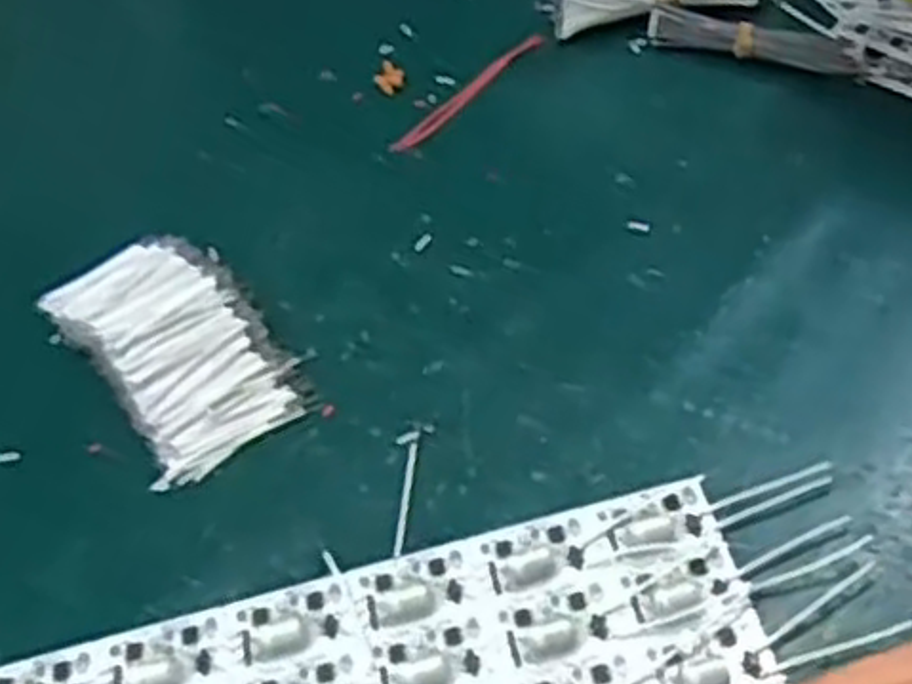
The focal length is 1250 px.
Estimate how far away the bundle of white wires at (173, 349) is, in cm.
40.7
